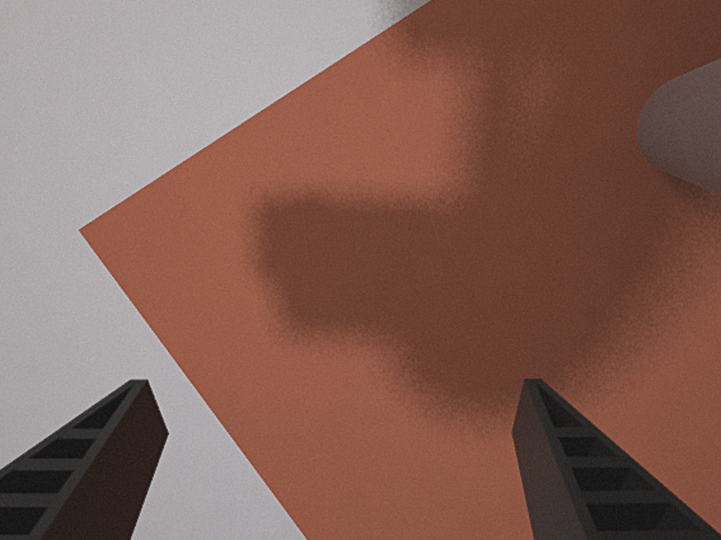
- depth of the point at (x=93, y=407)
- 0.096 metres.
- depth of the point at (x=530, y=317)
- 0.256 metres.
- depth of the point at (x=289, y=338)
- 0.276 metres.
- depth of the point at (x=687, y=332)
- 0.248 metres.
